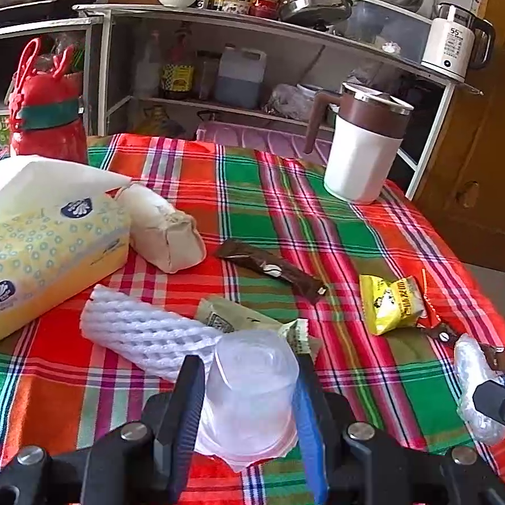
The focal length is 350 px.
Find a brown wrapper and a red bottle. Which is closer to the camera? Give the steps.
Brown wrapper: at (236, 251), depth ≈ 28.6 cm
Red bottle: at (46, 125), depth ≈ 24.2 cm
Comparison: 24.2 < 28.6
Closer: red bottle
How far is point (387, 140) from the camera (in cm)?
35.3
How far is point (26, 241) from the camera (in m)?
0.18
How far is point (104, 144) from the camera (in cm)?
39.4
